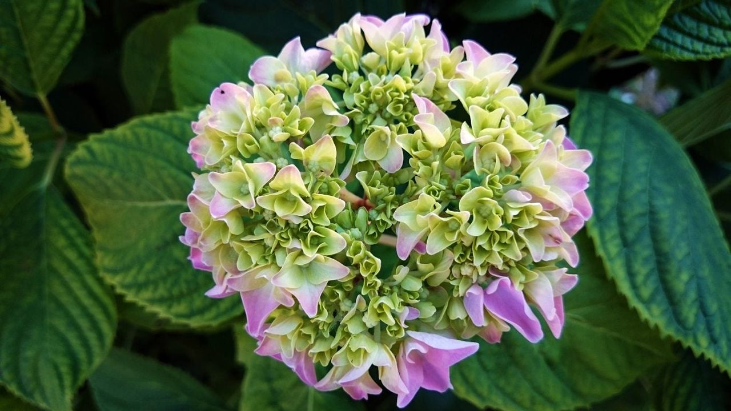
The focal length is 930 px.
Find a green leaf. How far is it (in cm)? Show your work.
Position in the image: (568, 358)
Edge pixels: (462, 397), (638, 318)
Size in the image = sqrt((638 - 462)^2 + (397 - 318)^2) = 193 px
Physical size: about 8.0 cm
Distance from the camera = focal length * physical size / size in the image = 930 * 8.0 / 193 = 38.5 cm
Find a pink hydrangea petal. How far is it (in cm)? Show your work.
Position in the image: (429, 362)
Edge pixels: (396, 401), (461, 340)
Size in the image = sqrt((461 - 396)^2 + (401 - 340)^2) = 89 px
Physical size: about 2.8 cm
Distance from the camera = focal length * physical size / size in the image = 930 * 2.8 / 89 = 29.3 cm
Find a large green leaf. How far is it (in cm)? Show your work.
Position in the image: (145, 216)
Edge pixels: (117, 127), (179, 322)
Size in the image = sqrt((179 - 117)^2 + (322 - 127)^2) = 205 px
Physical size: about 8.8 cm
Distance from the camera = focal length * physical size / size in the image = 930 * 8.8 / 205 = 39.9 cm
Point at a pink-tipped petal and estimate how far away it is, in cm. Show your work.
Position in the image: (512, 309)
Edge pixels: (490, 283), (540, 339)
Size in the image = sqrt((540 - 490)^2 + (339 - 283)^2) = 75 px
Physical size: about 2.4 cm
Distance from the camera = focal length * physical size / size in the image = 930 * 2.4 / 75 = 29.8 cm
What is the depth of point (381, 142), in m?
0.30
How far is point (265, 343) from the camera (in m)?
0.30
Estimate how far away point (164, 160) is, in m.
0.41
